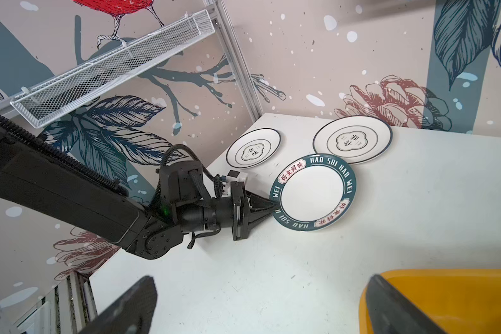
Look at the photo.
sideways offset of the rim-lettered plate at 314,185 from fingertips:
right 0.12 meters
the rim-lettered plate at 314,185 approach depth from fingertips:
0.34 meters
